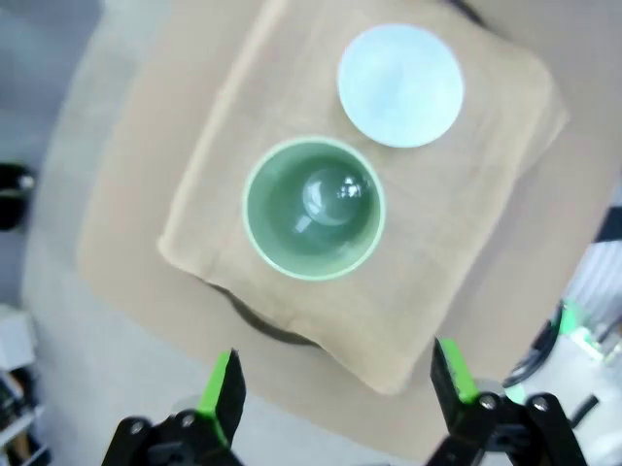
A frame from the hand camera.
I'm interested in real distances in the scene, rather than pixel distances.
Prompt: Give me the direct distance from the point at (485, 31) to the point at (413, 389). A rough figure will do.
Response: Around 0.43m.

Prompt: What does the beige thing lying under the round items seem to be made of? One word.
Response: Fabric

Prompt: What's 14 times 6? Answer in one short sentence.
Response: 14 times 6 is 84.

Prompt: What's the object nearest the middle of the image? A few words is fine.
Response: A green cup

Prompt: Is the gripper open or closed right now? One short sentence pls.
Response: The gripper is open.

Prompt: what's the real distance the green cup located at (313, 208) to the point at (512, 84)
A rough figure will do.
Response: Around 0.26m.

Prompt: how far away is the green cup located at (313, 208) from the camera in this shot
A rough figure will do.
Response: Around 0.37m.

